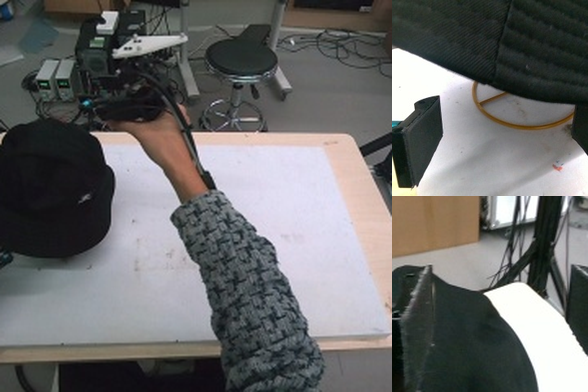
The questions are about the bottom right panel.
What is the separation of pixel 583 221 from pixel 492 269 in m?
1.099

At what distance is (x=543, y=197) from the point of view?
1.249 m

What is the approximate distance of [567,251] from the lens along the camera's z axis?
207.5 centimetres

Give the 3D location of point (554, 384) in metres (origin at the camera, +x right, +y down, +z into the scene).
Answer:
(0.097, 0.136, 0.443)

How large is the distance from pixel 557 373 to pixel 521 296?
0.213m

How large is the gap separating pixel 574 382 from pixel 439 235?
1647mm

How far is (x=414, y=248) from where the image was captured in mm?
1924

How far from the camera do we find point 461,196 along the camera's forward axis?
1814 millimetres

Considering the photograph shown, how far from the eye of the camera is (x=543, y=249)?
1374 millimetres

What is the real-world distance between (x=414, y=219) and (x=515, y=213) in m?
0.898

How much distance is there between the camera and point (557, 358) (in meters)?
0.482

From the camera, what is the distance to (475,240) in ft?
6.804

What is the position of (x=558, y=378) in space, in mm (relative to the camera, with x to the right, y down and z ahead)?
(105, 129, 453)

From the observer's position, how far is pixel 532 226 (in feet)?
7.248

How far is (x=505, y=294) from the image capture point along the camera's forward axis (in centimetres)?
64.0

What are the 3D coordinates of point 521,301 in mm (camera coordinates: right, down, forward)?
(66, 16, 619)
